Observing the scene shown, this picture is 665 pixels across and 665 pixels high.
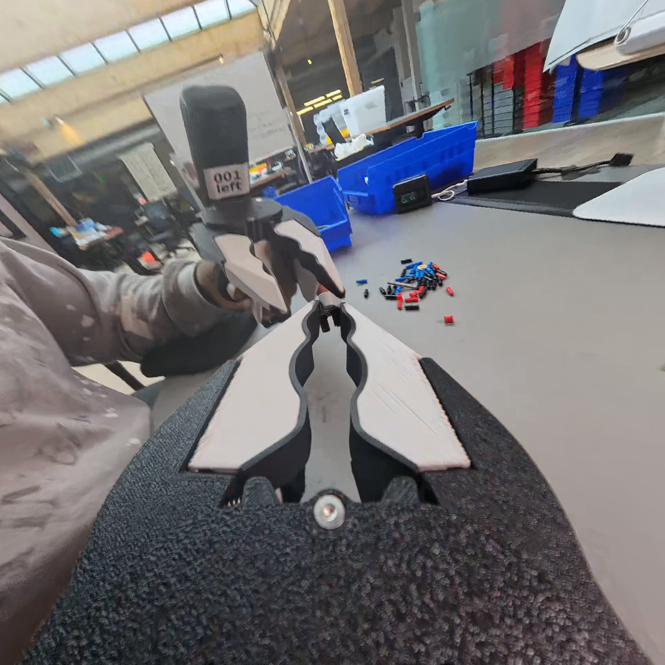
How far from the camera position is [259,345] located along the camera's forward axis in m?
0.10

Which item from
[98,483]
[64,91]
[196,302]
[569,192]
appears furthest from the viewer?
[64,91]

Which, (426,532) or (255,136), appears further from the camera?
(255,136)

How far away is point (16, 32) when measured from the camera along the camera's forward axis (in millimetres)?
3385

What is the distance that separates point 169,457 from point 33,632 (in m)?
0.22

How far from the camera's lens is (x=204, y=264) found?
0.938 feet

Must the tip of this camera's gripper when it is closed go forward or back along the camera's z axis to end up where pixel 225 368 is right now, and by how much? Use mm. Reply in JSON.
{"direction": "back", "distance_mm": 61}

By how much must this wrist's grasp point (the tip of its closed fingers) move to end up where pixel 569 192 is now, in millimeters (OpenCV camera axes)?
(355, -195, 265)

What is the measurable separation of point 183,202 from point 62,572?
5.27 m

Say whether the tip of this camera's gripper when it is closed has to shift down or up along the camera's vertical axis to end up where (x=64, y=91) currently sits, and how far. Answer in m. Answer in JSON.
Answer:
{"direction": "up", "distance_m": 4.197}

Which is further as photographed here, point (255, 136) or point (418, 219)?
point (255, 136)

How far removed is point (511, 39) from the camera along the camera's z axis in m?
3.63

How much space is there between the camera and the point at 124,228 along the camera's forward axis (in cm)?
394.3

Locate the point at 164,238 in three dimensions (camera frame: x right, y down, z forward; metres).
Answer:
(-2.907, -1.632, 4.824)

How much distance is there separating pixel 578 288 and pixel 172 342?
497mm

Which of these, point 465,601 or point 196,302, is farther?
point 196,302

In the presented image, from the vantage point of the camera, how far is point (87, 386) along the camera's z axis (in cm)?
28.8

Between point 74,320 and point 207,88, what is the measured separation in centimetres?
32.3

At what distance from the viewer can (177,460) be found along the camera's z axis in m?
0.06

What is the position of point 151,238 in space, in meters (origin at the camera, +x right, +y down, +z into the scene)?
(-3.030, -1.572, 4.681)

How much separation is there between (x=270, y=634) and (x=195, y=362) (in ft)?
1.21

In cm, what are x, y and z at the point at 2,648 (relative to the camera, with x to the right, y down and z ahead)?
(-17.1, 16.4, 14.4)

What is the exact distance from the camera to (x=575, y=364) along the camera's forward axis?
198 millimetres

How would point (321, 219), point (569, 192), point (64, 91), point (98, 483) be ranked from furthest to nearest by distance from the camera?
point (64, 91) → point (321, 219) → point (569, 192) → point (98, 483)

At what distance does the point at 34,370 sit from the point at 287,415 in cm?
29.1

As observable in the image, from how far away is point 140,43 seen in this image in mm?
4997

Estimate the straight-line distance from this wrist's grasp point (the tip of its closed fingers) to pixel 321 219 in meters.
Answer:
0.69
